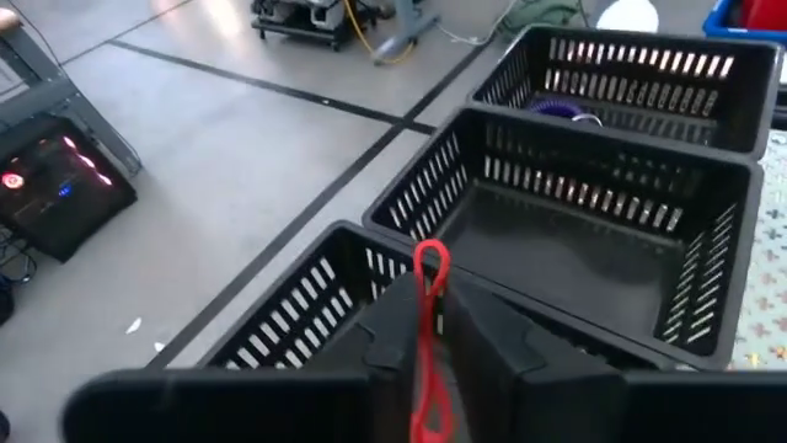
Q: Would you say the black basket at 599,220 is less than 7.5 centimetres from the gripper's fingertips?
a. Yes
b. No
A: b.
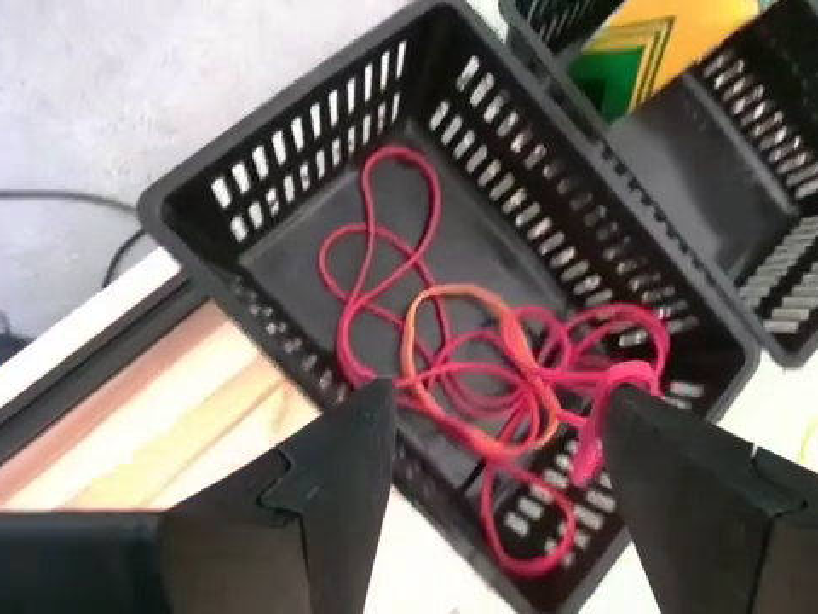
Q: Would you say the slotted black basket at 425,87 is less than 18 centimetres from the gripper's fingertips?
a. Yes
b. No
A: a.
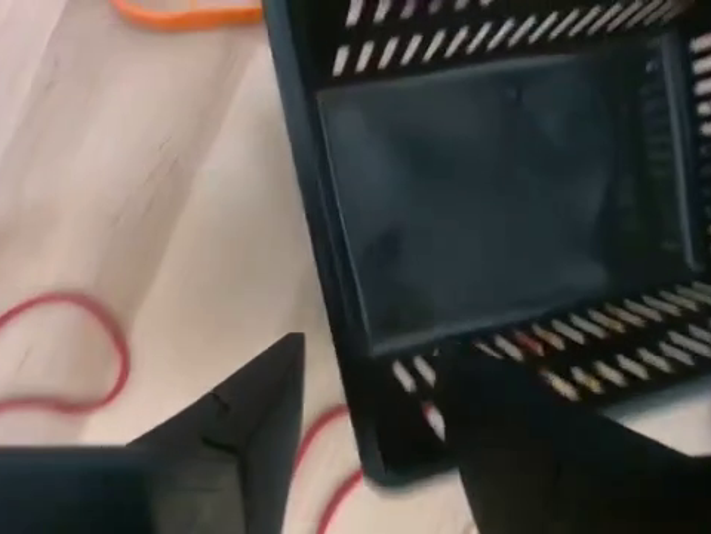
Q: Would you say the slotted black basket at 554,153 is less than 4 centimetres from the gripper's fingertips?
a. No
b. Yes
A: a.
